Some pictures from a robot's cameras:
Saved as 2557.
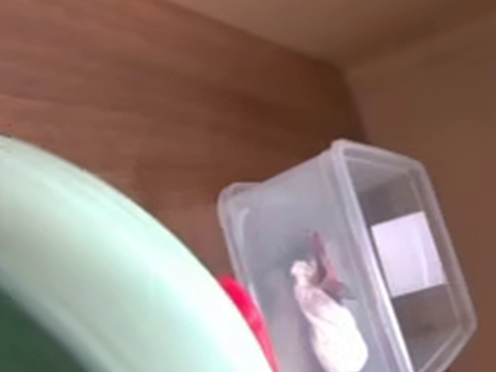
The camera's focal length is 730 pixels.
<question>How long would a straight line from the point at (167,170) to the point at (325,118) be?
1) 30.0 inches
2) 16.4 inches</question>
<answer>2) 16.4 inches</answer>
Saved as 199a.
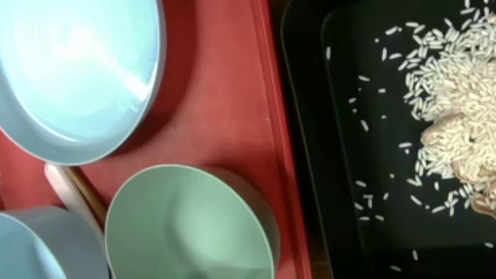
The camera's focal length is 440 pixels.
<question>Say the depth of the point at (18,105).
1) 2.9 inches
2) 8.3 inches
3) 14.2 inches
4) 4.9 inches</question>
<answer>3) 14.2 inches</answer>
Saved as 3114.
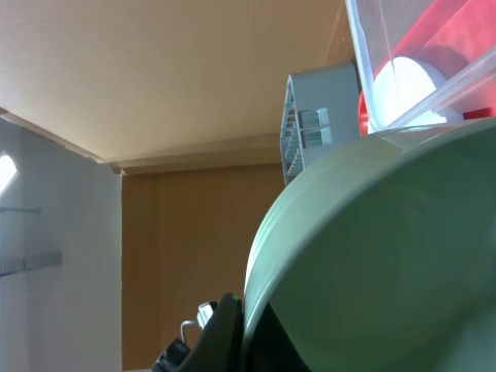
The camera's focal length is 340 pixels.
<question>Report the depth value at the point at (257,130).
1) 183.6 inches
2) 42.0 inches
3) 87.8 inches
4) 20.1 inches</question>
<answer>2) 42.0 inches</answer>
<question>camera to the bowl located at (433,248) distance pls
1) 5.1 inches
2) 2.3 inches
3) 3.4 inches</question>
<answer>1) 5.1 inches</answer>
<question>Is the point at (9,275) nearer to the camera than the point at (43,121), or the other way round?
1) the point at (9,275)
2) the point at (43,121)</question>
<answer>2) the point at (43,121)</answer>
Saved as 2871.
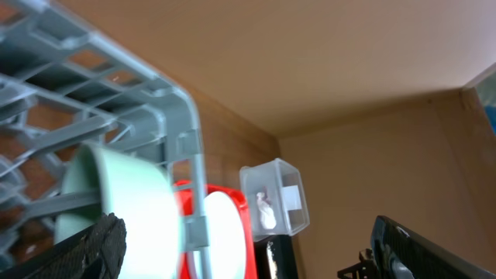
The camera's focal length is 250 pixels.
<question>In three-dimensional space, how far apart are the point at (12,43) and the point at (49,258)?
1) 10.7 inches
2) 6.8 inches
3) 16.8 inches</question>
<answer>2) 6.8 inches</answer>
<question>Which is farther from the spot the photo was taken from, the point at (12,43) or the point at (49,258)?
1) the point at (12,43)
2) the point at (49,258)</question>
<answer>1) the point at (12,43)</answer>
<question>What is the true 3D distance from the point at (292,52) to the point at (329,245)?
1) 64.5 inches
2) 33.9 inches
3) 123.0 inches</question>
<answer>2) 33.9 inches</answer>
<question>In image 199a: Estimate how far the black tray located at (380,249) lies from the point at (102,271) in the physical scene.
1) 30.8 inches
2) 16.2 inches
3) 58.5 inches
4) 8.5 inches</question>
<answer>4) 8.5 inches</answer>
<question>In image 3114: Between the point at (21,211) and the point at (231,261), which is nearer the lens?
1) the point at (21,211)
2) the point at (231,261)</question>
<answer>2) the point at (231,261)</answer>
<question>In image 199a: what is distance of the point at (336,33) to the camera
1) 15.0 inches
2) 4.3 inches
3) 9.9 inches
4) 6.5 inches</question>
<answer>3) 9.9 inches</answer>
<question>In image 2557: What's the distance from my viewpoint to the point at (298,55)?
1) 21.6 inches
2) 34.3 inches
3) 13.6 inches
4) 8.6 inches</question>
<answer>2) 34.3 inches</answer>
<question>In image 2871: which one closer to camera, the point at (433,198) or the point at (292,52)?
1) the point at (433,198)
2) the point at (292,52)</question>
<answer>2) the point at (292,52)</answer>
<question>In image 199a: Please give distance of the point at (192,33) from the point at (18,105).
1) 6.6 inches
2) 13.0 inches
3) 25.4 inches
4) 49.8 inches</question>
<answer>1) 6.6 inches</answer>
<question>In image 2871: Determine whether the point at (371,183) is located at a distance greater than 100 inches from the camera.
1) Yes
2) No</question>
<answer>2) No</answer>
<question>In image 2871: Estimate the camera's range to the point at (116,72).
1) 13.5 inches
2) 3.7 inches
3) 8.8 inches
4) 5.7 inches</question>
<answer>3) 8.8 inches</answer>
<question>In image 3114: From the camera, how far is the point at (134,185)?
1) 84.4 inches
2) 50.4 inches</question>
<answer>2) 50.4 inches</answer>
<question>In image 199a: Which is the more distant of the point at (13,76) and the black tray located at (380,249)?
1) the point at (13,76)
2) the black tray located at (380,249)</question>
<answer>1) the point at (13,76)</answer>
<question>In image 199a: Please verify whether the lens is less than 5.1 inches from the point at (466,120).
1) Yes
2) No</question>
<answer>2) No</answer>
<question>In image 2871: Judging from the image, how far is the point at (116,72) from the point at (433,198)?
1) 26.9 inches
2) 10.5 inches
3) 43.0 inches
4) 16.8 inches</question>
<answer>3) 43.0 inches</answer>
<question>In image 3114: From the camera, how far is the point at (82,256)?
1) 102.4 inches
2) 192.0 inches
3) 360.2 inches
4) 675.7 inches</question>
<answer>1) 102.4 inches</answer>
